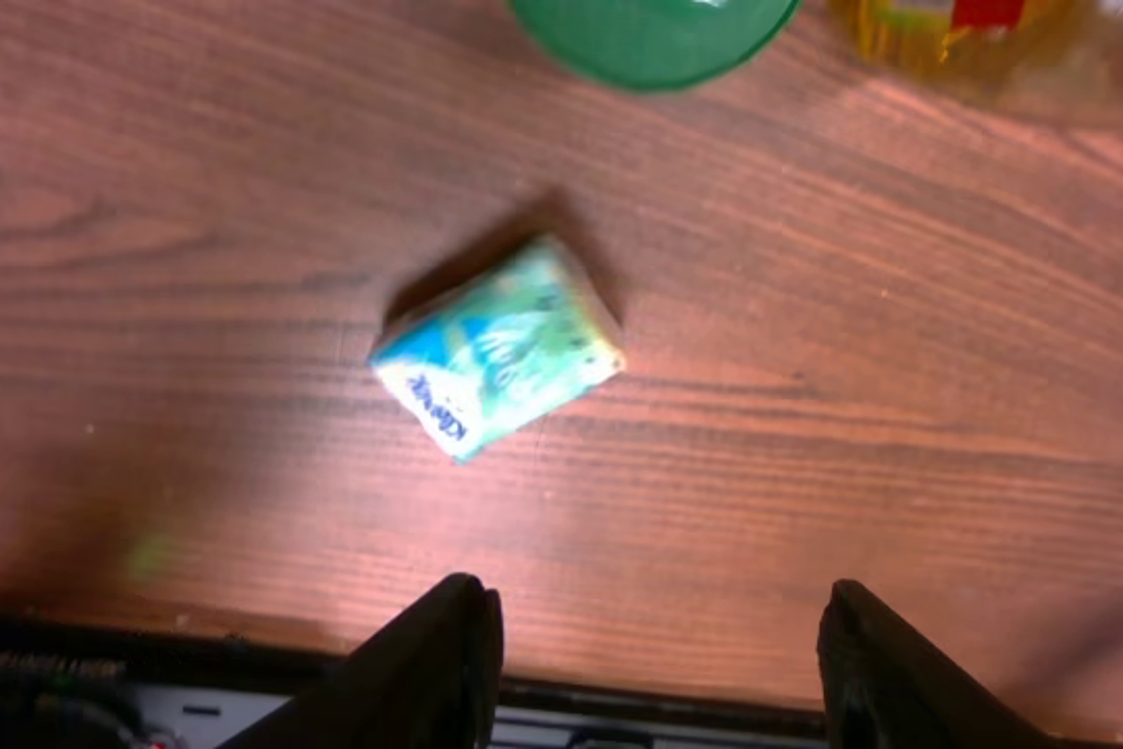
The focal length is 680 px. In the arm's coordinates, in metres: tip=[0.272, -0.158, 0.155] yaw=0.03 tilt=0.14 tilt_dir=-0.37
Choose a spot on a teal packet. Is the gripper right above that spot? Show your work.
Teal packet: at (485, 363)
Where the gripper would land: (587, 243)
Offset right in the image ≈ -0.036 m
Offset up in the image ≈ -0.031 m
Image right, in the arm's axes = (cos(yaw), sin(yaw)) = (cos(0.03), sin(0.03)) = (1.000, 0.030)
Image up, in the arm's axes = (-sin(yaw), cos(yaw)) = (-0.030, 1.000)
Move = offset right * image right + offset up * image up = -0.036 * (1.000, 0.030) + (-0.031) * (-0.030, 1.000) = (-0.035, -0.032) m
Goal = tip + move = (0.272, -0.158) + (-0.035, -0.032) = (0.237, -0.190) m
Distance to move = sqrt((-0.035)^2 + (-0.032)^2) = 0.047 m
Lined up (within 0.02 m)? 0.047 >= 0.02, so no
